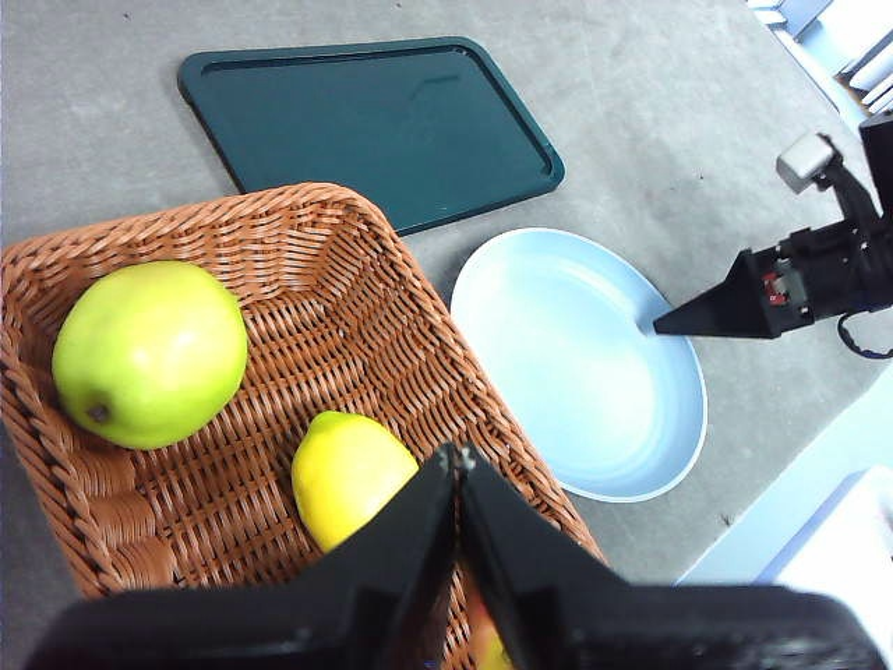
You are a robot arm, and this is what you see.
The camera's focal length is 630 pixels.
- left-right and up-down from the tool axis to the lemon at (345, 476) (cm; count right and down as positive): -4.8, 8.1
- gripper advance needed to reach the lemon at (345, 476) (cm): 11.9
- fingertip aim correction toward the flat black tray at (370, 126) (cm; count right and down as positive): -6.4, -5.3
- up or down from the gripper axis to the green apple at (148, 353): down
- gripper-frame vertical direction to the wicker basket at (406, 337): down
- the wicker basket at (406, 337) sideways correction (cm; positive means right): -2.8
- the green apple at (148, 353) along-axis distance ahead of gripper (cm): 11.4
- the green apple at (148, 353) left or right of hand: left
